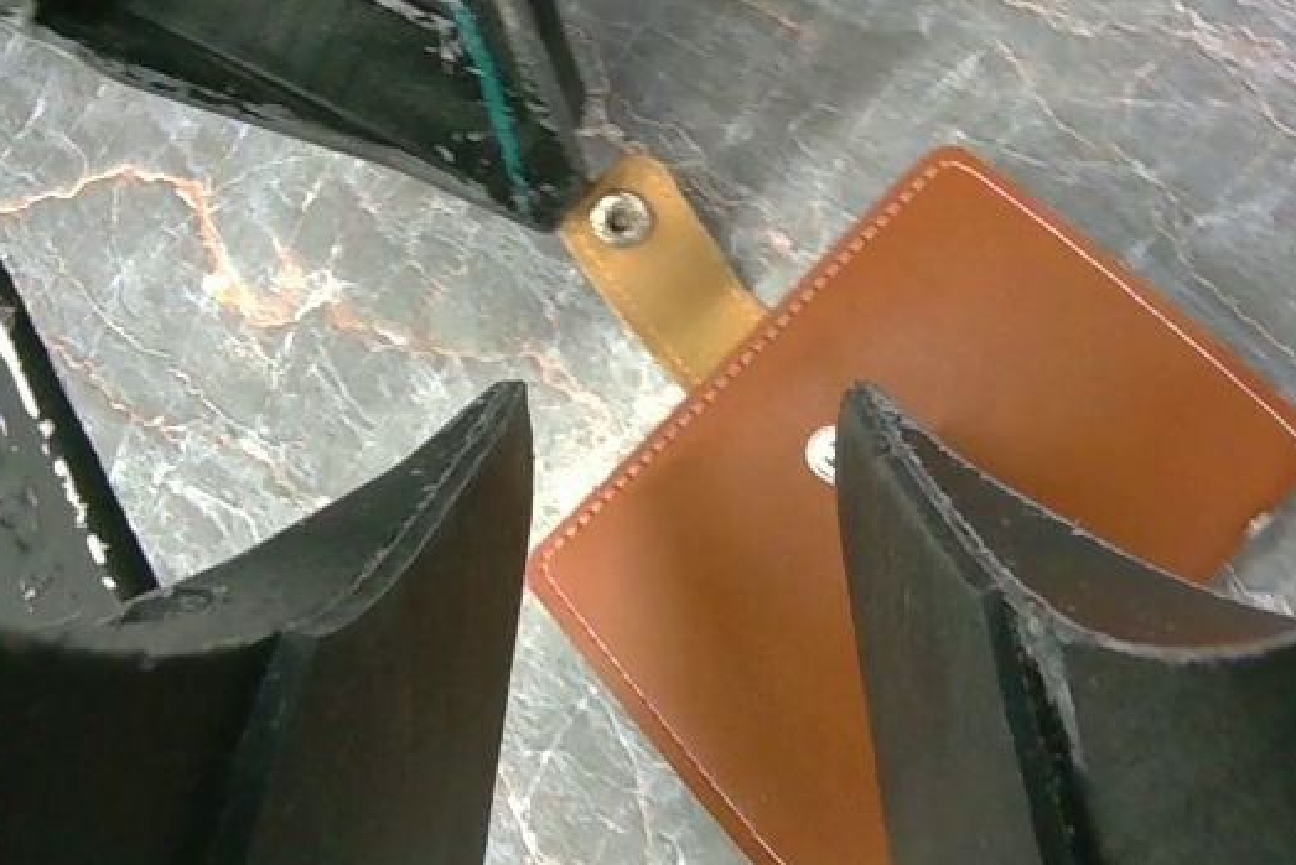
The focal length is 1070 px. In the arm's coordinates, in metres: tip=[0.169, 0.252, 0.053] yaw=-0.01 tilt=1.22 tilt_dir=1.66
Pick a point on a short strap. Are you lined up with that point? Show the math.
Short strap: pixel (657, 271)
Going straight down, the gripper lands at: (730, 438)
Gap right in the image ≈ -0.012 m
Gap up in the image ≈ 0.029 m
Image right, in the arm's axes = (cos(yaw), sin(yaw)) = (cos(-0.01), sin(-0.01)) = (1.000, -0.010)
Image up, in the arm's axes = (-sin(yaw), cos(yaw)) = (0.010, 1.000)
Move = gap right × image right + gap up × image up = -0.012 × (1.000, -0.010) + 0.029 × (0.010, 1.000) = (-0.012, 0.029) m
Target = tip + move = (0.169, 0.252) + (-0.012, 0.029) = (0.157, 0.281) m
Length of the move = √((-0.012)² + 0.029²) = 0.031 m
Lined up (within 0.02 m)? 0.031 ≥ 0.02, so no
